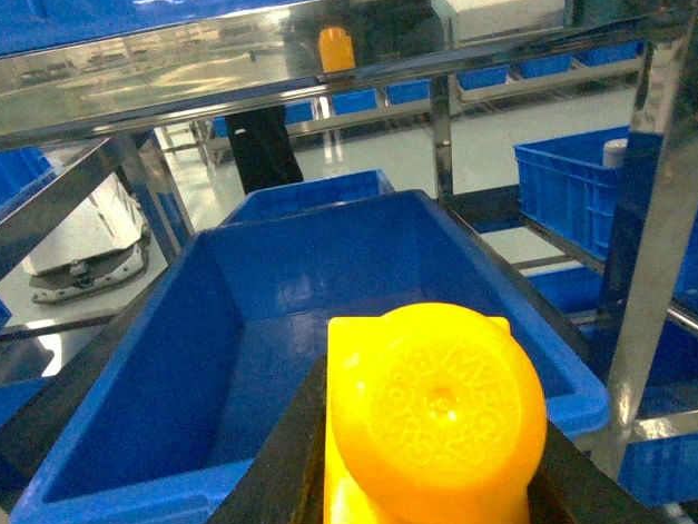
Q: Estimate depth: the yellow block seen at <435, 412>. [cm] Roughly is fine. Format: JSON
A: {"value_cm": 6}
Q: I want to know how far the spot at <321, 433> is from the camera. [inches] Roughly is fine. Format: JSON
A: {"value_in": 3}
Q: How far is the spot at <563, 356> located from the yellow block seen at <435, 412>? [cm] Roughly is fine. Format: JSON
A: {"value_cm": 27}
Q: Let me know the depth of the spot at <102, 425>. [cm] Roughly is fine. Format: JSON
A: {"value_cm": 33}
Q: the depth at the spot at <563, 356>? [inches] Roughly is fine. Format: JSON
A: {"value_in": 12}
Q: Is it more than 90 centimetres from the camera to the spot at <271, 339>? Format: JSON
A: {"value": false}
